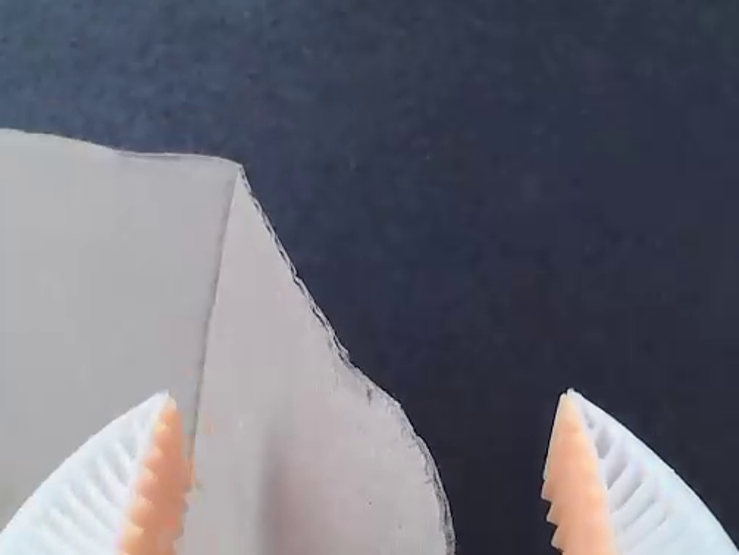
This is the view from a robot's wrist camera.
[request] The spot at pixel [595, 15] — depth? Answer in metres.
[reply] 0.352 m
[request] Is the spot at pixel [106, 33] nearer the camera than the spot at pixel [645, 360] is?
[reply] No
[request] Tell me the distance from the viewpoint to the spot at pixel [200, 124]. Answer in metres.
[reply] 0.351 m
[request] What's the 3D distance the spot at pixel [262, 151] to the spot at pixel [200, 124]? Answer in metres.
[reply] 0.035 m
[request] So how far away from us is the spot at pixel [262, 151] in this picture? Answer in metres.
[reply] 0.340 m
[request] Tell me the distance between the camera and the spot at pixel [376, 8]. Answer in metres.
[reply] 0.369 m
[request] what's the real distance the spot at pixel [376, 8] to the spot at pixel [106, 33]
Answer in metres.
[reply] 0.142 m
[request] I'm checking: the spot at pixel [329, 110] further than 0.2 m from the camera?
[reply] Yes
